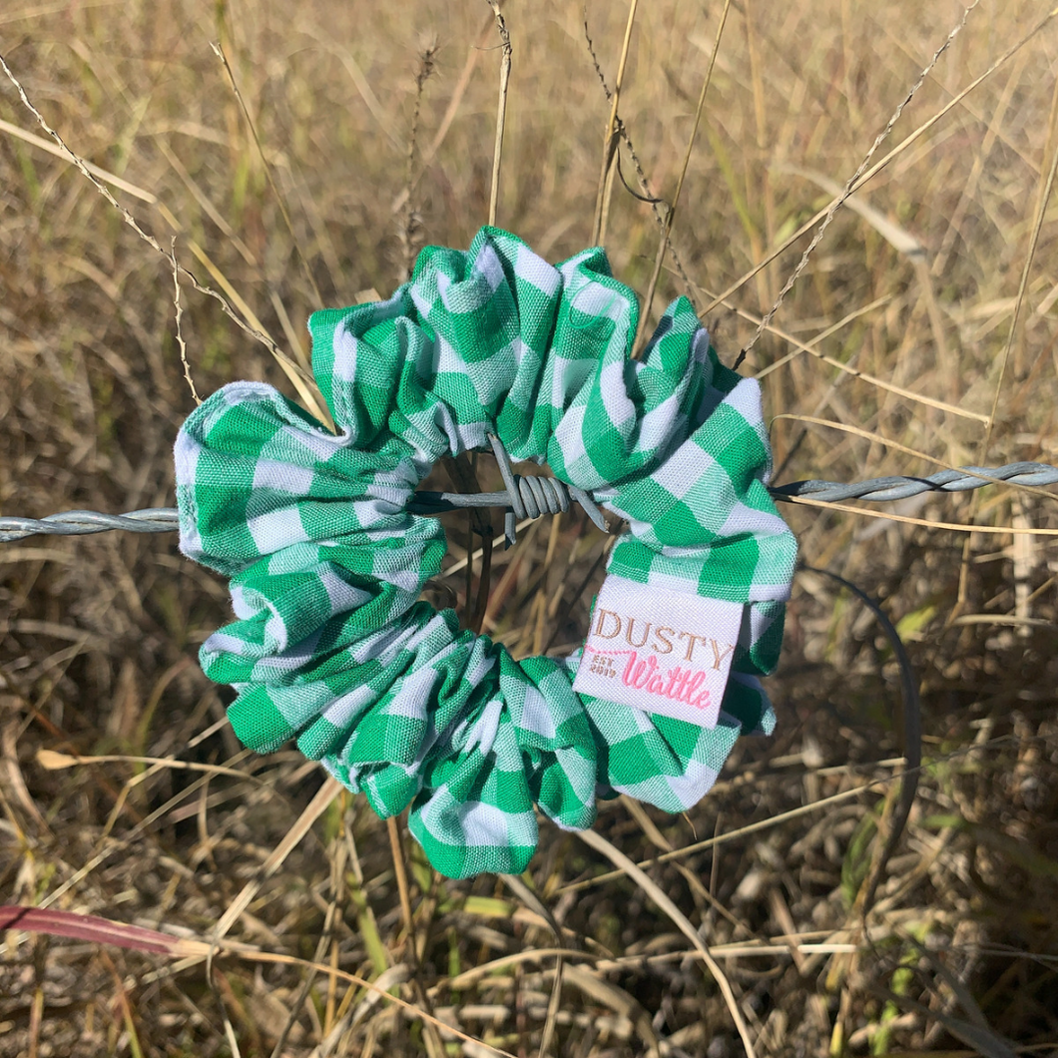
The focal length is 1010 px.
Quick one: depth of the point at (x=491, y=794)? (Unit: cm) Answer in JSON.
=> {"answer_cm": 18.5}
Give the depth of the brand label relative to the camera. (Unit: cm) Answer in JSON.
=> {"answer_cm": 18.0}
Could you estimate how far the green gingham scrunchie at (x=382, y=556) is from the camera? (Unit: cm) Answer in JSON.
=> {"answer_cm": 17.8}
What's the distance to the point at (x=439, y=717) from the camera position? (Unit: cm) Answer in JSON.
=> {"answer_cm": 18.0}
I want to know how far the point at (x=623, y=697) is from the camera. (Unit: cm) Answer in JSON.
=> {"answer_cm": 18.4}
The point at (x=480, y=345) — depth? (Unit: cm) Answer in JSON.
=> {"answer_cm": 17.0}
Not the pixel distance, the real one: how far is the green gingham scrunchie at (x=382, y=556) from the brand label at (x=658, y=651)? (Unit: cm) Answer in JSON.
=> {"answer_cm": 5.2}
